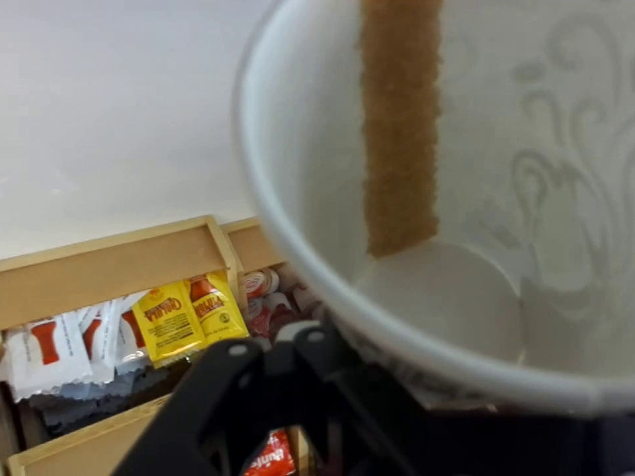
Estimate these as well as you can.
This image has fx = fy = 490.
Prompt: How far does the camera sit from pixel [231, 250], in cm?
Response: approx. 40.5 cm

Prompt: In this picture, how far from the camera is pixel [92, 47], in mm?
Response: approx. 257 mm

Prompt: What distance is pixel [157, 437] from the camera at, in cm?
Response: approx. 8.3 cm

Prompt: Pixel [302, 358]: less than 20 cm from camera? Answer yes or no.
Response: yes

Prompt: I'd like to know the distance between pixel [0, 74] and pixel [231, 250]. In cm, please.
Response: approx. 19.9 cm

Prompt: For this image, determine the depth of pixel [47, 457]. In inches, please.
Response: approx. 11.3 in

